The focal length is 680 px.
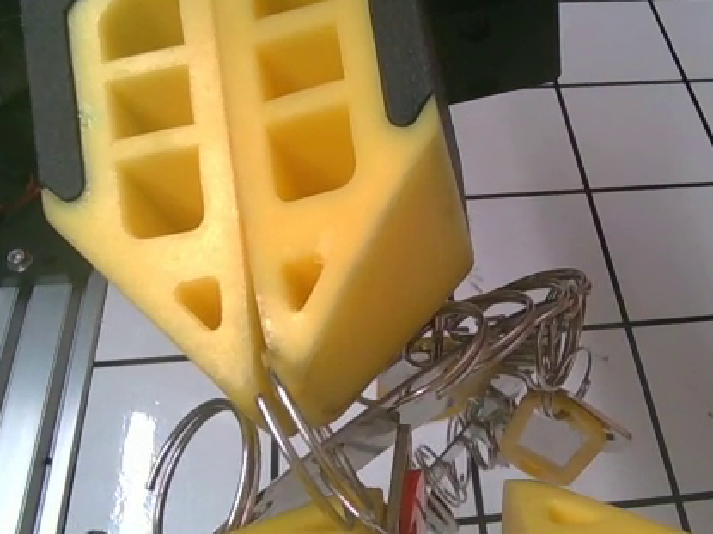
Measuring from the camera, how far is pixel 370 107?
7.9cm

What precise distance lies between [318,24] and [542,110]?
424mm

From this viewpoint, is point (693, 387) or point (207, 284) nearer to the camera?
point (207, 284)

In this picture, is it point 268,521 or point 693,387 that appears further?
point 693,387

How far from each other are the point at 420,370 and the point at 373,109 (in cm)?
4.2

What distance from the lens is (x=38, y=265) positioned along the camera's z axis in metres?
0.41

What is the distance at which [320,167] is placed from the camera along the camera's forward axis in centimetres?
8.8

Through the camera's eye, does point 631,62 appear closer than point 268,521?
No

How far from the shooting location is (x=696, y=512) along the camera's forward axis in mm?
319

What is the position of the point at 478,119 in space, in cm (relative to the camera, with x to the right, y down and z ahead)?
(8.6, -10.4, 47.2)

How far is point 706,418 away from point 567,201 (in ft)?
0.52

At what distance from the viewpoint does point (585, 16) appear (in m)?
0.53

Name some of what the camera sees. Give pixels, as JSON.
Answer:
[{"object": "yellow-headed key", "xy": [543, 438]}]

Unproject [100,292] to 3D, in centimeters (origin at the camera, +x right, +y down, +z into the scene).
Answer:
(-14.6, 1.5, 40.9)

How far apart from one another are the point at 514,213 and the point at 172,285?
36.8 centimetres

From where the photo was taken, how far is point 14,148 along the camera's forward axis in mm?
414

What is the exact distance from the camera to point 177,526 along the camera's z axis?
0.33 meters

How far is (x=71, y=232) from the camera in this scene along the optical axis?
8.6cm
